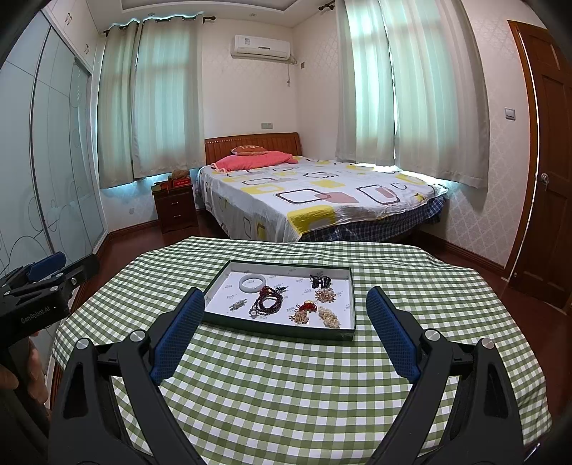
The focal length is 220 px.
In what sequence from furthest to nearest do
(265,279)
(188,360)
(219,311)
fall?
(265,279), (219,311), (188,360)

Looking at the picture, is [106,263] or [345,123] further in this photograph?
[345,123]

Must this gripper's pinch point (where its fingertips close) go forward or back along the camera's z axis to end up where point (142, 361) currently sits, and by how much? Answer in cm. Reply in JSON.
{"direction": "back", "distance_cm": 7.3}

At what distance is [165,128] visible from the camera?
2100 mm

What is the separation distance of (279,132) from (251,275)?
9.165ft

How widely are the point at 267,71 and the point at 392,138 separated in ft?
6.682

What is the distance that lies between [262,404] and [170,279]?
1.473ft

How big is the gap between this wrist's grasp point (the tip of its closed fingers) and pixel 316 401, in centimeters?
26.0

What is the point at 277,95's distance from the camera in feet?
8.951

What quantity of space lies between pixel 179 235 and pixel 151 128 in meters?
1.308

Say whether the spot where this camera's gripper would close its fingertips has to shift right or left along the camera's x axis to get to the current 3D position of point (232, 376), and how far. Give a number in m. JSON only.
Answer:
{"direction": "left", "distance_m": 0.091}

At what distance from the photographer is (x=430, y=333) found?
0.226 feet

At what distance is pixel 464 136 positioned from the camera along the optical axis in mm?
1100

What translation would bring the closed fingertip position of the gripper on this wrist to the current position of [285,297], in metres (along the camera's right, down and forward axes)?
(-0.001, 0.118, 0.367)

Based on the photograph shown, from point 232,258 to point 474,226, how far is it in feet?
5.769

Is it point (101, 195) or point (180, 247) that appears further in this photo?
point (101, 195)

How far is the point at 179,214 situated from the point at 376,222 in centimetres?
200.6

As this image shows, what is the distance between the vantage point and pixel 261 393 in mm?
275

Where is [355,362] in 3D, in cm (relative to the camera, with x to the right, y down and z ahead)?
(12.1, 22.7, 32.0)

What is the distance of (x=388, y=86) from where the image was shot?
153.1cm

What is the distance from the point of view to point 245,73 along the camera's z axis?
239.4 centimetres

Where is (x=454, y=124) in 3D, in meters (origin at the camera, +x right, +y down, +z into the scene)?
(1.254, -0.793, 1.140)

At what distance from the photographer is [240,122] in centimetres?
261.5

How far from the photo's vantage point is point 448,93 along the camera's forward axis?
42.34 inches

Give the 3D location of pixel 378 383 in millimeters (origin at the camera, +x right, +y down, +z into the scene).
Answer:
(150, 247, 271)

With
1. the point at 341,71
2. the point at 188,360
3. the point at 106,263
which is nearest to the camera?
the point at 188,360

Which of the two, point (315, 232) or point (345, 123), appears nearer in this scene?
point (315, 232)
